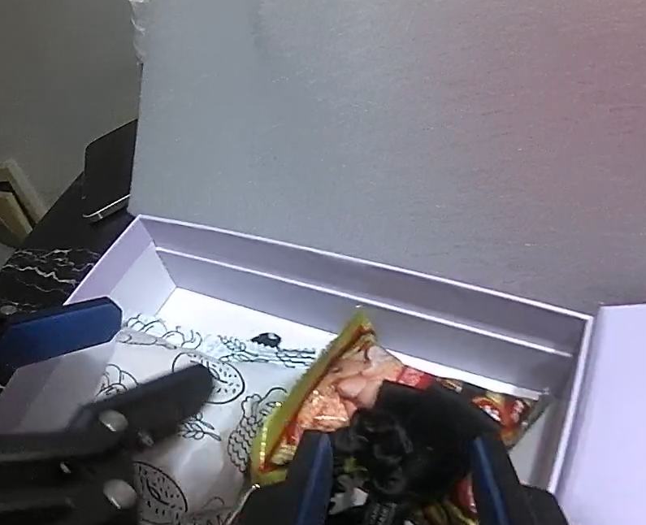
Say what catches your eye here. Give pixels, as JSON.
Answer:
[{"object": "black pouch", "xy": [403, 443]}]

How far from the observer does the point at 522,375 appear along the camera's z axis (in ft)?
0.61

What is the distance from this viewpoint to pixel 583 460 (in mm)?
113

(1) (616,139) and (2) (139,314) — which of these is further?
(2) (139,314)

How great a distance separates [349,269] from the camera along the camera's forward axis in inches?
8.04

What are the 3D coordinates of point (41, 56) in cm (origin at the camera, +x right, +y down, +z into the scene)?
(-39.3, -28.6, 56.6)

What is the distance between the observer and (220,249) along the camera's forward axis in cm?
23.8

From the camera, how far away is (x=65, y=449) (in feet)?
0.33

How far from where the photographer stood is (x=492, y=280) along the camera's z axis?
18.6cm

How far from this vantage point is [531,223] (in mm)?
165

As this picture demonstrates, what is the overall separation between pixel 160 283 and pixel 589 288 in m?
0.21

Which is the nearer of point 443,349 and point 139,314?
point 443,349

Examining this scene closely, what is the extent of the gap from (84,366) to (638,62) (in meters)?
0.25

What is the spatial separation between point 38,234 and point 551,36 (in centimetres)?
40.7

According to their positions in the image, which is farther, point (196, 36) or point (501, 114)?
point (196, 36)

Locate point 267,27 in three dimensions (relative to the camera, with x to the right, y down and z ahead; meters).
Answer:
(-0.029, -0.112, 0.219)

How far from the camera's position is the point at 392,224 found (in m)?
0.21

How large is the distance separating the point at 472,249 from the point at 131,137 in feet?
1.20
